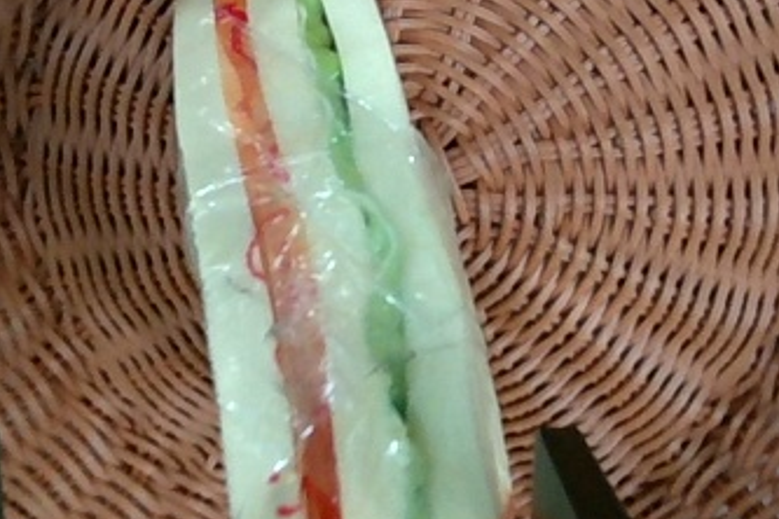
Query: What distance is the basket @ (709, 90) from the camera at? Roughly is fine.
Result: approximately 9 in
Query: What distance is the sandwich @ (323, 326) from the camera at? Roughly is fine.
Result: approximately 6 in
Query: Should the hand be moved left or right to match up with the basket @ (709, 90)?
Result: right
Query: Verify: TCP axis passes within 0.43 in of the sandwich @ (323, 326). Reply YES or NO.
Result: NO
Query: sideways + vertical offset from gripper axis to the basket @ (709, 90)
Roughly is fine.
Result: right 4 in; up 2 in
